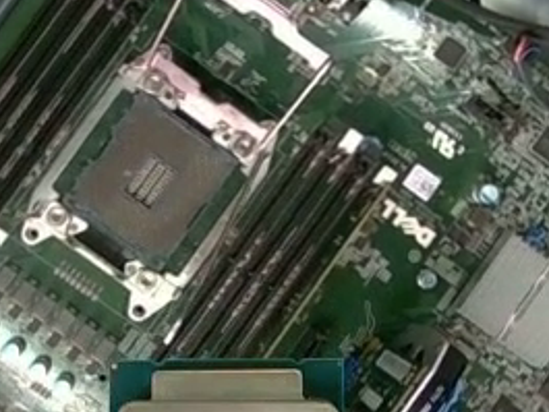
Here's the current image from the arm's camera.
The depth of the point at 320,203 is 35 cm.
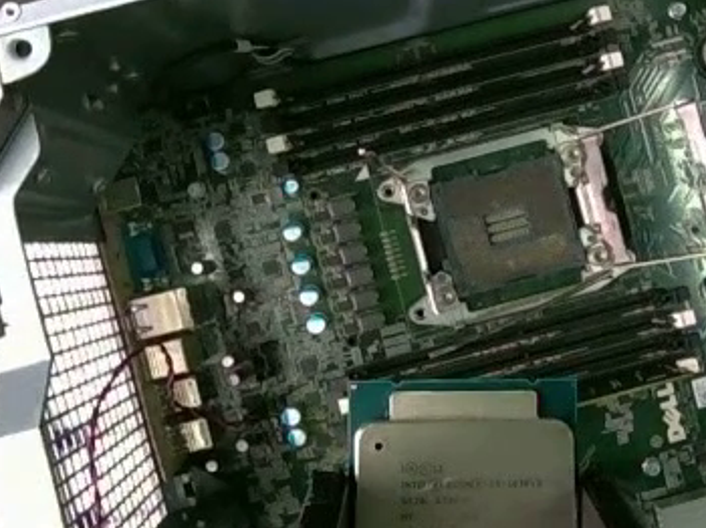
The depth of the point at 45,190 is 26 cm.
